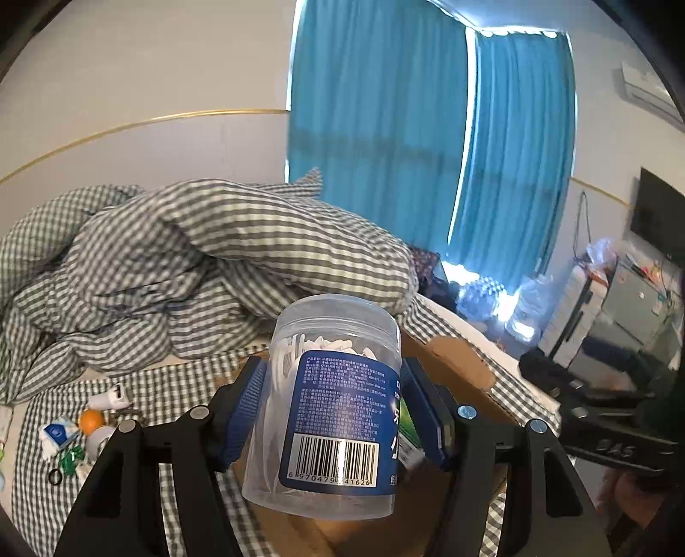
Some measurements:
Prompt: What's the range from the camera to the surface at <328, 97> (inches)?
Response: Roughly 46.7 inches from the viewpoint.

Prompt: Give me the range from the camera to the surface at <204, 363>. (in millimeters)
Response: I'd estimate 468 millimeters.

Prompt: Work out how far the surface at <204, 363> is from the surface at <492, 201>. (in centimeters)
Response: Around 227.8 centimeters.

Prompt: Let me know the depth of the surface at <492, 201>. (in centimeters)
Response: 182.3 centimeters from the camera.

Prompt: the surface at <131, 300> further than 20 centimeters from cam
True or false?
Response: True

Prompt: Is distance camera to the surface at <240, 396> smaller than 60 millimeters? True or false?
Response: False

